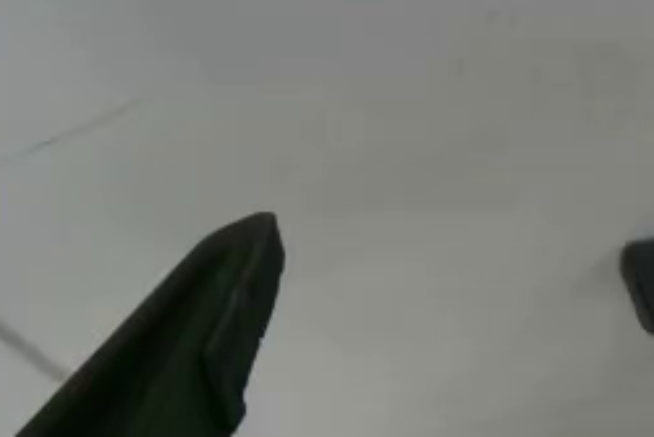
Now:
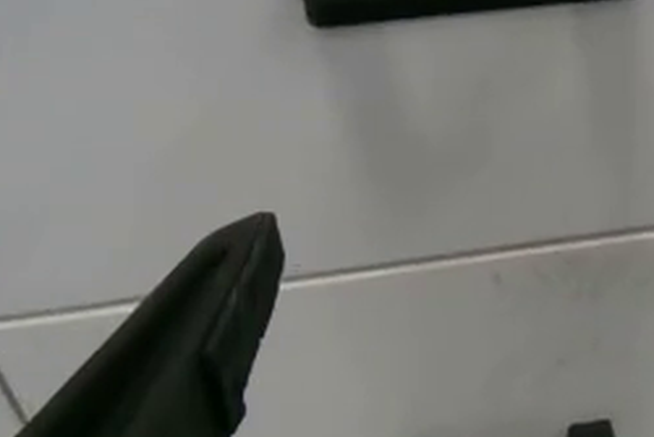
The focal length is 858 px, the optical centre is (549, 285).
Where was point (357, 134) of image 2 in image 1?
out of view
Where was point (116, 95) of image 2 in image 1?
out of view
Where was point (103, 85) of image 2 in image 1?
out of view
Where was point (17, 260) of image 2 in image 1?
out of view
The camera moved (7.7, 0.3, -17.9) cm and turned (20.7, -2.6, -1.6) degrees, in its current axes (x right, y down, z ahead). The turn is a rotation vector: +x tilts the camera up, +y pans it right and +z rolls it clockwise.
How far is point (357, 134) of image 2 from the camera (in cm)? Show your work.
Same point in image 1: out of view, so can't triangulate
Depth by eye ≈ 28.9 cm
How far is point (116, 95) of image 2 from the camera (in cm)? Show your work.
Same point in image 1: out of view, so can't triangulate
Depth by eye ≈ 26.2 cm
